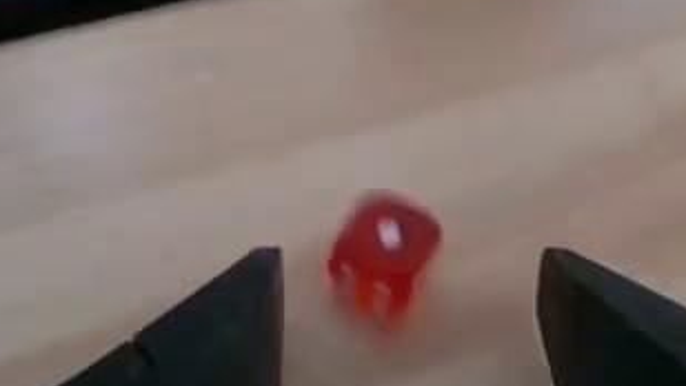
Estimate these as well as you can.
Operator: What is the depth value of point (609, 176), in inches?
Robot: 5.4 inches.
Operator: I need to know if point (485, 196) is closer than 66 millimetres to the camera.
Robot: No.
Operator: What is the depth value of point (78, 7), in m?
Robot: 0.156 metres.
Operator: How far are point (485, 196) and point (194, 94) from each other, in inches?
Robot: 2.4 inches.
